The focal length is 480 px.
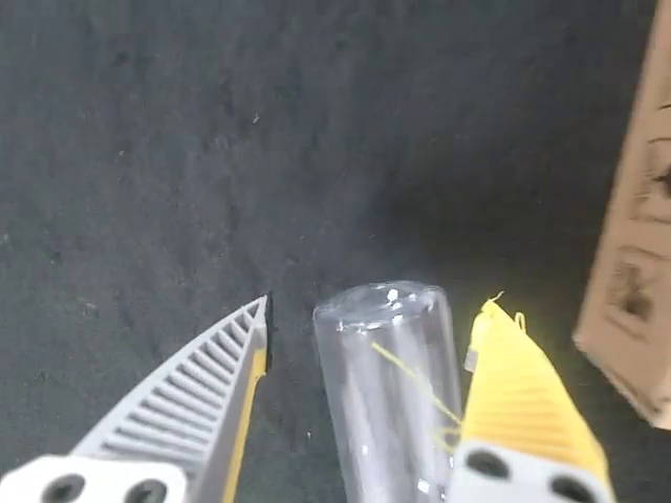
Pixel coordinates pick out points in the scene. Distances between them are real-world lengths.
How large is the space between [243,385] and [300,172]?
0.085m

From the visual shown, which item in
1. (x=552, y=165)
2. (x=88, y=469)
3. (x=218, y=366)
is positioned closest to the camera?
(x=88, y=469)

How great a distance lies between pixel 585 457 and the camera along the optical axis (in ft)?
0.258

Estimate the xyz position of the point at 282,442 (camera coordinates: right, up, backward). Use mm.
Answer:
(-16, -75, -183)

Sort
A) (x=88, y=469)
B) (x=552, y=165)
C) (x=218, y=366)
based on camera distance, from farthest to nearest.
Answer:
(x=552, y=165) → (x=218, y=366) → (x=88, y=469)

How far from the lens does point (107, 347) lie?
188mm

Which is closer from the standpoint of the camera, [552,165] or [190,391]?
[190,391]

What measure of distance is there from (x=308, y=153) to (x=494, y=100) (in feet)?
0.206

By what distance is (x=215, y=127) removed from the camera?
0.169m

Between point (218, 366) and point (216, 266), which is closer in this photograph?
point (218, 366)

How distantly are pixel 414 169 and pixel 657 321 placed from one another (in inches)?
3.17

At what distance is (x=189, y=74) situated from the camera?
16.7 centimetres

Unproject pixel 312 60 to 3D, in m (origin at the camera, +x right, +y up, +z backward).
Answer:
(-0.003, 0.062, -0.160)

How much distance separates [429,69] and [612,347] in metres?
0.100

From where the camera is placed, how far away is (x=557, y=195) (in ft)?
0.509

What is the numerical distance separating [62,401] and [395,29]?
0.625 ft

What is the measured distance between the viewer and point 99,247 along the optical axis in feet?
0.598

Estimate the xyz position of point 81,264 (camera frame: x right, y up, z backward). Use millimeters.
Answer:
(-93, -7, -185)

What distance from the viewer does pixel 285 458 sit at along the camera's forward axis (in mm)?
184

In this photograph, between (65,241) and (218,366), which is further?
(65,241)

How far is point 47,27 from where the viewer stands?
0.566 feet

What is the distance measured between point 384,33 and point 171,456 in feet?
0.449

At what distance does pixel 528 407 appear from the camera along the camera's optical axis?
91mm
